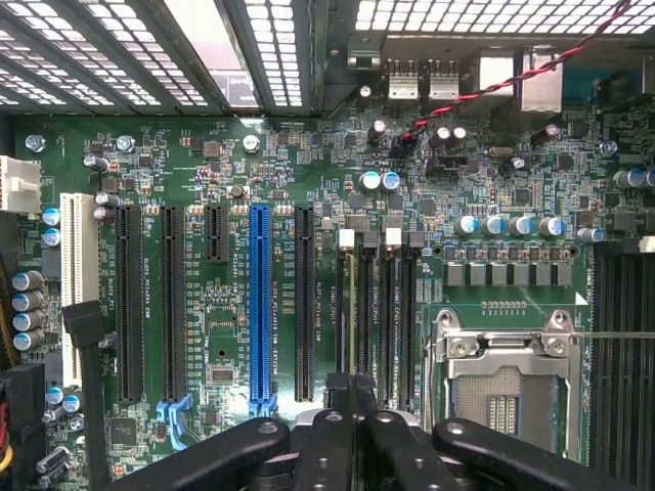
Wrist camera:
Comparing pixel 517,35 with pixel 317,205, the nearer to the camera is pixel 517,35.
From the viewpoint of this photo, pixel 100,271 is 188 mm away.
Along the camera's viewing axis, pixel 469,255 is 191 mm out.
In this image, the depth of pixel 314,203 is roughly 190 mm.
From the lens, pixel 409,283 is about 189 mm away.
